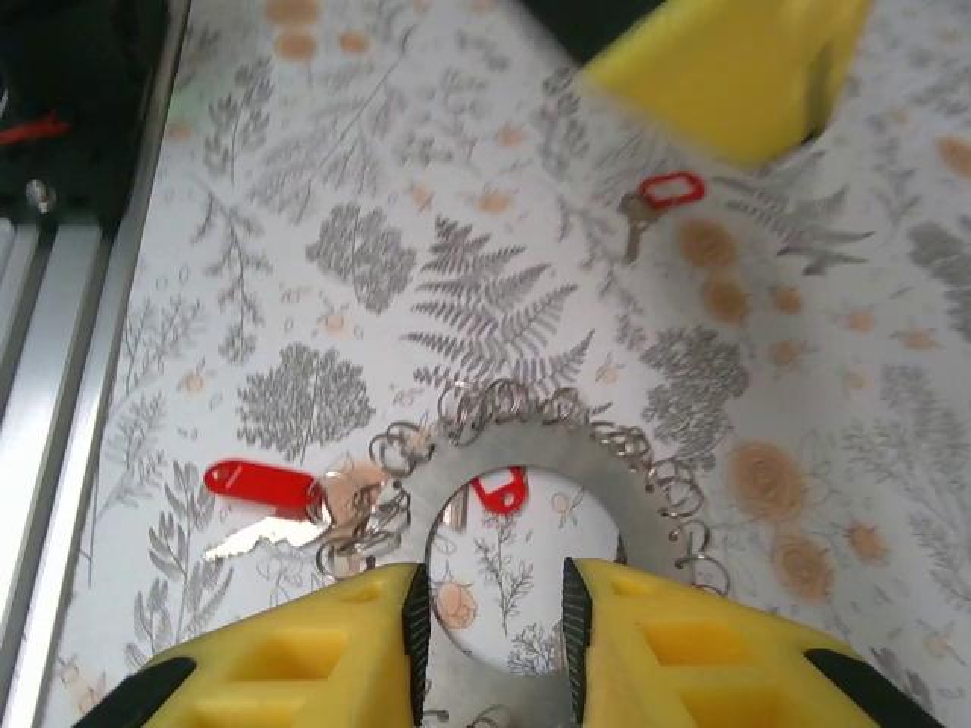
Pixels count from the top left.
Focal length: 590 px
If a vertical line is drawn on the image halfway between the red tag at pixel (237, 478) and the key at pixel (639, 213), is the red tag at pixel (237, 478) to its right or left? left
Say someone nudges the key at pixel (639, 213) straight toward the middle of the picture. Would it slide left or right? left
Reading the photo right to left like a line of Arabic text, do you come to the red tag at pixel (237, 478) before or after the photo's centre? after
